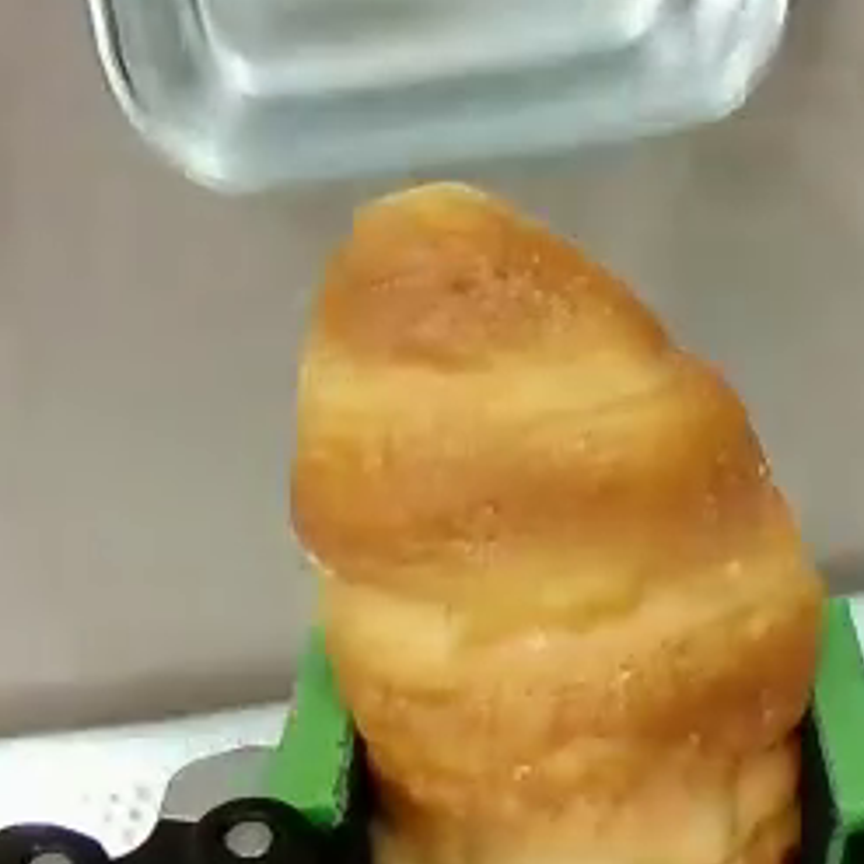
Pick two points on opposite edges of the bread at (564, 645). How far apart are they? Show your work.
Actual size: about 4.6 cm
Edges: (340, 684), (819, 601)
Size in pixels = sqrt((819 - 340)^2 + (684 - 601)^2) = 486 px
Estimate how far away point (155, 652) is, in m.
0.300
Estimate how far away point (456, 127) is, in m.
0.226
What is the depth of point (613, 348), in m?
0.113
